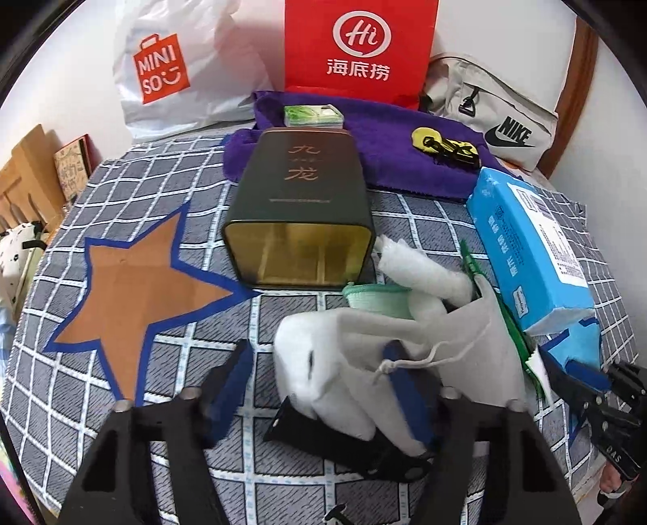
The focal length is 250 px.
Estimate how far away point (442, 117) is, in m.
0.320
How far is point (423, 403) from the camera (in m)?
0.069
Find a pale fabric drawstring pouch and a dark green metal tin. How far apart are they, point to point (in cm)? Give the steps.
Pale fabric drawstring pouch: at (344, 355), depth: about 10.2 cm
Dark green metal tin: at (299, 226), depth: about 11.6 cm
Offset in the image plane: about 6.1 cm
Depth offset = 11.6 - 10.2 = 1.4 cm
Distance = sqrt(offset in the image plane^2 + depth offset^2) = sqrt(6.1^2 + 1.4^2) = 6.3 cm
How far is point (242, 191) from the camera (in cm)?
12.6
